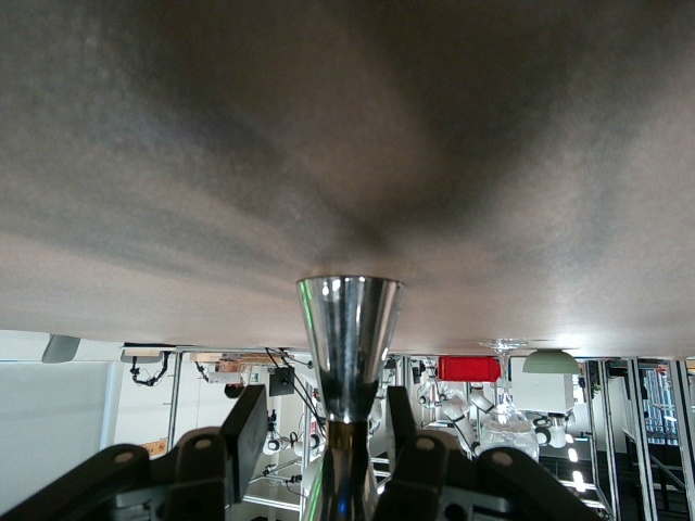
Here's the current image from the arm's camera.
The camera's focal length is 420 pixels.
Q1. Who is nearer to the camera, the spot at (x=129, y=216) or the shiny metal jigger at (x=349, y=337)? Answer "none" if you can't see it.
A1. the spot at (x=129, y=216)

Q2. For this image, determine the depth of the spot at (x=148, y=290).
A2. 17.7 cm

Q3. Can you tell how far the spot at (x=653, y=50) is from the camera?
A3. 3.7 cm

